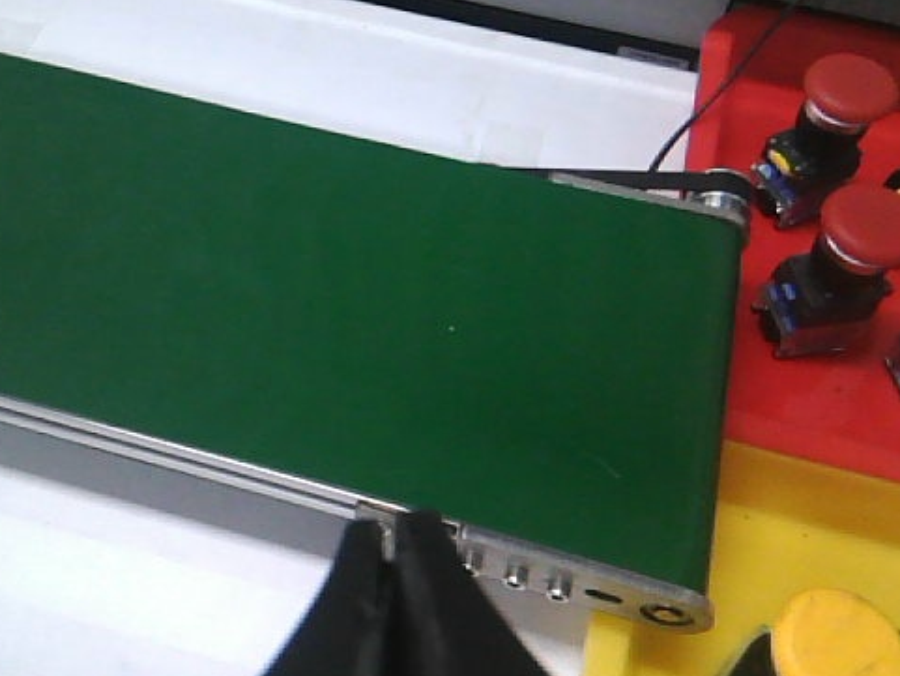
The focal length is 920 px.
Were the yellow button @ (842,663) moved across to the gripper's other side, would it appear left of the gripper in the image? Yes.
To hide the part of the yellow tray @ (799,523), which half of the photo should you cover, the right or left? Right.
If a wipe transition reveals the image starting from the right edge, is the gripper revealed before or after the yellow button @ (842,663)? After.
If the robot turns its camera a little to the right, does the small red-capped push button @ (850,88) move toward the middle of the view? Yes.
